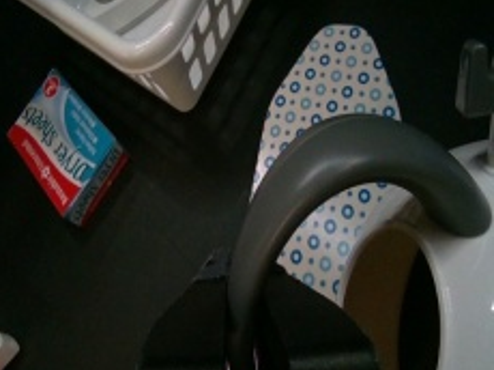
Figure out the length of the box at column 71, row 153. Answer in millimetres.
approx. 124 millimetres
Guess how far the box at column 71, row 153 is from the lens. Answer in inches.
approx. 13.7 inches
